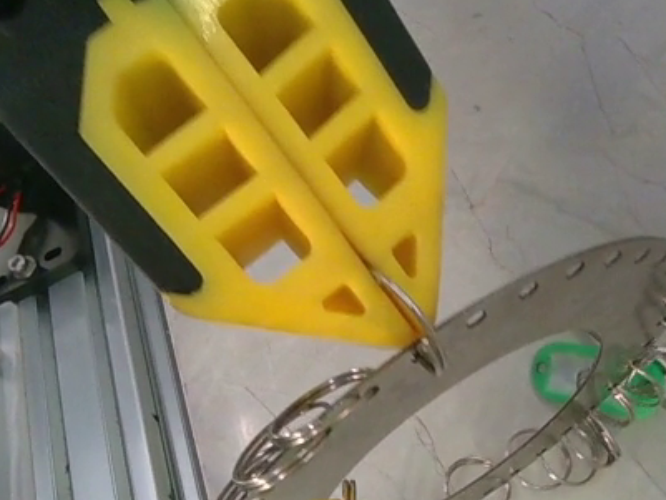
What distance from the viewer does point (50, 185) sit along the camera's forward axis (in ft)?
1.210

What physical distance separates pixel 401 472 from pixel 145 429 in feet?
0.387

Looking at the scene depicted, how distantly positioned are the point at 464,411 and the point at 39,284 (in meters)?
0.232

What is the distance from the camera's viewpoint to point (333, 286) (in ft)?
0.325

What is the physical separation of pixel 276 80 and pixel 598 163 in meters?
0.219

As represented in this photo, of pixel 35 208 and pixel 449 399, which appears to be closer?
pixel 449 399

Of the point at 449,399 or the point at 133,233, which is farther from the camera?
the point at 449,399

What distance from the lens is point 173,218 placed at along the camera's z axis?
9.1 centimetres

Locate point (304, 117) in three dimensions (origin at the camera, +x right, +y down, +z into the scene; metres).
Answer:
(-0.004, -0.020, 0.101)

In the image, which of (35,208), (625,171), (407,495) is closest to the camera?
(407,495)

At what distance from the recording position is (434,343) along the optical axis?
4.21 inches

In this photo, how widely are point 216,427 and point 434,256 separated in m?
0.196

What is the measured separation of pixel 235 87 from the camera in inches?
3.71

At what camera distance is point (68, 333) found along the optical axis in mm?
326

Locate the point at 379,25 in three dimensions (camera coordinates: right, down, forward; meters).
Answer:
(0.007, -0.033, 0.097)

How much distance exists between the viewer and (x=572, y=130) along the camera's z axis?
11.41 inches

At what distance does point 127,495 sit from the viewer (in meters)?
0.273

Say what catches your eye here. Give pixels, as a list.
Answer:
- keyring [542,328]
- green tag [567,376]
